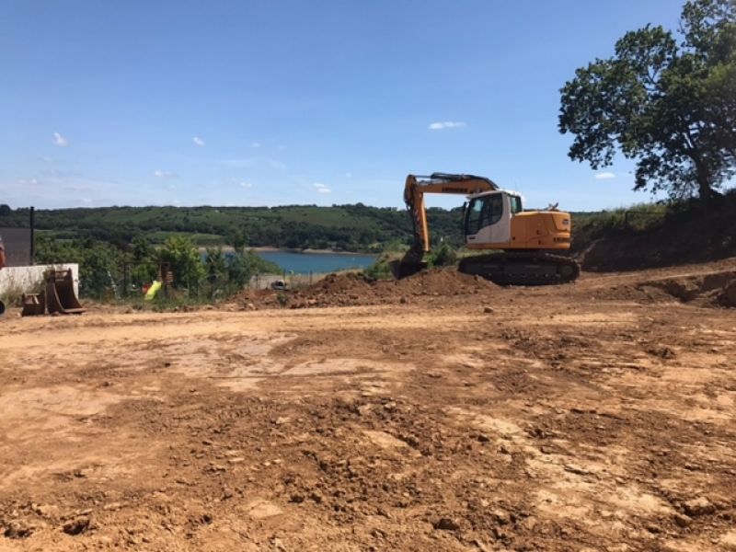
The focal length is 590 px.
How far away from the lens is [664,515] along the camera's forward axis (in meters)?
3.90

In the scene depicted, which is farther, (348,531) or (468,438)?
(468,438)

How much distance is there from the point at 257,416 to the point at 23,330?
23.7ft

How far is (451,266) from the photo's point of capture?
74.3 feet

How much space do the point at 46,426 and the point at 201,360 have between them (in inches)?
109

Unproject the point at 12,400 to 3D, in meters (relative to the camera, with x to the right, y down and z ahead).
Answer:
(-3.91, 1.37, 6.46)

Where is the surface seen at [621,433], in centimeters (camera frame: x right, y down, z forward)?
(233, 145, 541)

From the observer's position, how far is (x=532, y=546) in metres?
3.54

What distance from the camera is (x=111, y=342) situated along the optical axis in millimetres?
9609

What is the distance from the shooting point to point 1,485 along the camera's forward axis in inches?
173

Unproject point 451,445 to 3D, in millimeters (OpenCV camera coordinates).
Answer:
(713, 1453, 5031)

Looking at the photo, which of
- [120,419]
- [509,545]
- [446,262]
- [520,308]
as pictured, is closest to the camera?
[509,545]

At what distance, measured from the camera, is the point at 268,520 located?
3848 mm

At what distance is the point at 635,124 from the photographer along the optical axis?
90.7ft

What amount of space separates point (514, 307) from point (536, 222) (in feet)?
21.4

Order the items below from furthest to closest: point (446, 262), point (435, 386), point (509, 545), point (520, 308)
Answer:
point (446, 262) > point (520, 308) > point (435, 386) > point (509, 545)

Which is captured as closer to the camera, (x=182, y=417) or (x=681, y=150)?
(x=182, y=417)

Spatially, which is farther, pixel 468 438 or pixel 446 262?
pixel 446 262

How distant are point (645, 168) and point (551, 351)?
940 inches

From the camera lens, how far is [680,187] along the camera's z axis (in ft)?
96.0

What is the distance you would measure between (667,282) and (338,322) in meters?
9.63

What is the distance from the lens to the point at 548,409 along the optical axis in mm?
6125

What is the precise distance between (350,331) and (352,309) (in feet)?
10.0
